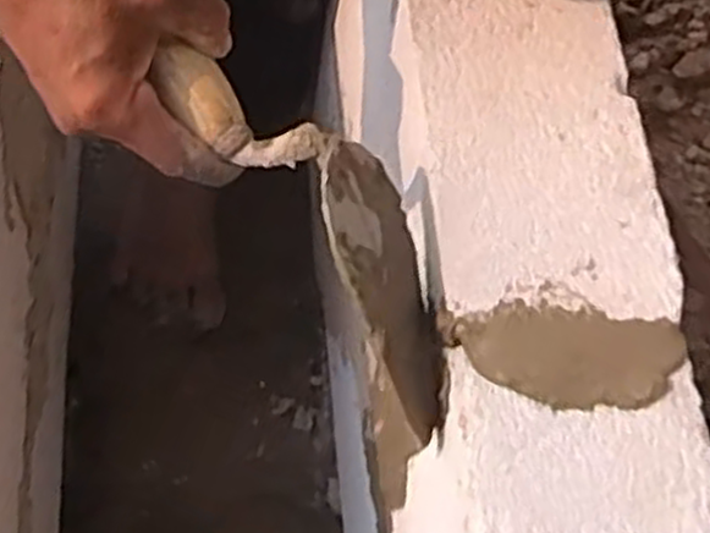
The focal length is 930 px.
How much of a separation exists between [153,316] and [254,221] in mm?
122

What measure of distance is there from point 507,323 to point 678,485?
0.286 feet

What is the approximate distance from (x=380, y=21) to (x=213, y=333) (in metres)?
0.356

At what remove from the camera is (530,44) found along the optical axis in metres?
0.465

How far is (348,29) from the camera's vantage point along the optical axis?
0.618 metres

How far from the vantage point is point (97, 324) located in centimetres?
78.9

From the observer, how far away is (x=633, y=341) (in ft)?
1.359

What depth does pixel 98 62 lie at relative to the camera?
0.349 meters

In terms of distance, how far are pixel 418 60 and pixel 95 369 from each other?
1.469 feet

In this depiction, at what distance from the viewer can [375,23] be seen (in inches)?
21.33

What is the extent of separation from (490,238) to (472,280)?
0.022 m

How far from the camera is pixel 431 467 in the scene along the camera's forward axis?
0.452 metres

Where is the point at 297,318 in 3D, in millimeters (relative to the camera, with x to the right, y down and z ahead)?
(-52, 44, 808)

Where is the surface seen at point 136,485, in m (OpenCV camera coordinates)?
(-0.182, 0.183, 0.762)

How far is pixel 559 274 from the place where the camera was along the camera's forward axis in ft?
1.374

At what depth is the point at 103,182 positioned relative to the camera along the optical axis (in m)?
0.823

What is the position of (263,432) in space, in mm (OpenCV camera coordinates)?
(-79, 138, 786)

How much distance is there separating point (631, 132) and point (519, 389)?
133 mm
